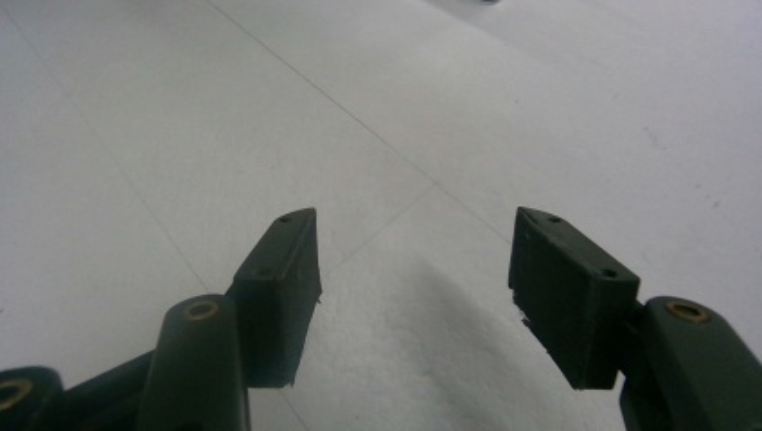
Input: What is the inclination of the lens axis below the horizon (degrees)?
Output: 60 degrees
